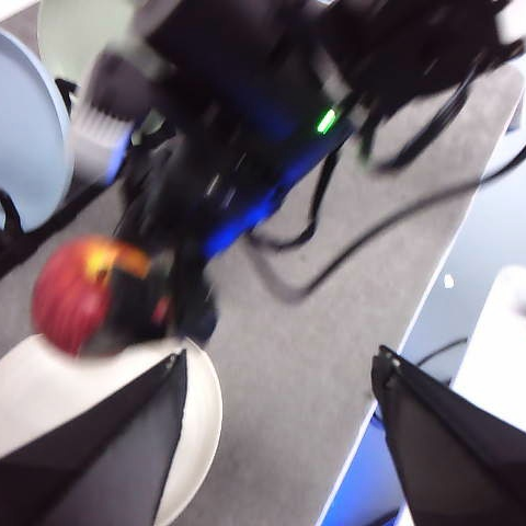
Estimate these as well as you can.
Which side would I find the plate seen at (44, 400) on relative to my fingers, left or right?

left

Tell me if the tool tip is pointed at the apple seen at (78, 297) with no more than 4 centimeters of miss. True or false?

false

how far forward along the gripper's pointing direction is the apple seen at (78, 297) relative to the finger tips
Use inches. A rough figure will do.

4 inches

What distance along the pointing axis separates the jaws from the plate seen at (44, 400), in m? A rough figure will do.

0.24 meters

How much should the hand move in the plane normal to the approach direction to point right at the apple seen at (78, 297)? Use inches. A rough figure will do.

left by 4 inches / down by 1 inch

